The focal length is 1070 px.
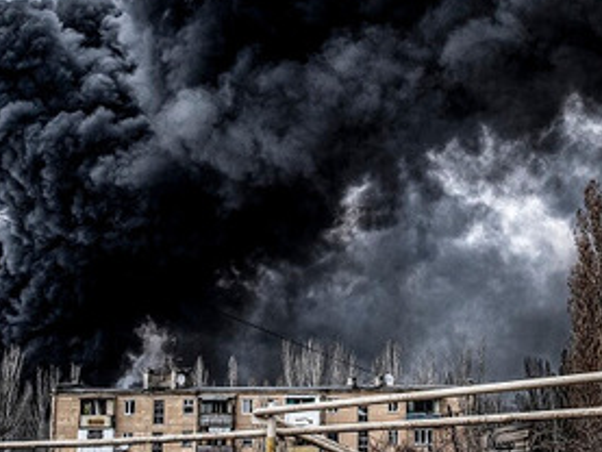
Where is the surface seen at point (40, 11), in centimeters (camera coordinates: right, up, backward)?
(-1903, 1573, -7946)

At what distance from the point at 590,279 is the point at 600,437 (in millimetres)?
16105

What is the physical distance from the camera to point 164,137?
259 ft

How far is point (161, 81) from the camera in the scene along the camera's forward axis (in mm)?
78838

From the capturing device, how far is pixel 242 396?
66.4m

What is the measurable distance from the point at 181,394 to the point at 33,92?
25.8 meters

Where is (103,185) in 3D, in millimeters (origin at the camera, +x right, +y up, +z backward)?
(-14184, 2972, -78733)

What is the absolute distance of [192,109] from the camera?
78893mm

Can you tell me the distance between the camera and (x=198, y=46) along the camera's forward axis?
78.2 metres

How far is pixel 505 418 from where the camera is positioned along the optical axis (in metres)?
5.33

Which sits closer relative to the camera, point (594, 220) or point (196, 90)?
point (594, 220)

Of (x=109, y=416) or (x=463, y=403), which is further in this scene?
(x=109, y=416)

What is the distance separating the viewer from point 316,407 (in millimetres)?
5803

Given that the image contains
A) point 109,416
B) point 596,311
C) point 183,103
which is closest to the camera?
point 596,311

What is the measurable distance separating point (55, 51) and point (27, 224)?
42.5 ft

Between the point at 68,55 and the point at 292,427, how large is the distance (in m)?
76.9

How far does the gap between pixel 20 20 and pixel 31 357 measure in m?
24.8

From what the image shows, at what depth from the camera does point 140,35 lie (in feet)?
263

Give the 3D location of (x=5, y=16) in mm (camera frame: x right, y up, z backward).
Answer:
(-21095, 15090, -78006)

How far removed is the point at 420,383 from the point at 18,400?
27444mm

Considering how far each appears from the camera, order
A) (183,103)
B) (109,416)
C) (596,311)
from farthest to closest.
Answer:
1. (183,103)
2. (109,416)
3. (596,311)

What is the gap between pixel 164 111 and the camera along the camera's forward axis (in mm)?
79099

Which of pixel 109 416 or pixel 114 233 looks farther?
pixel 114 233
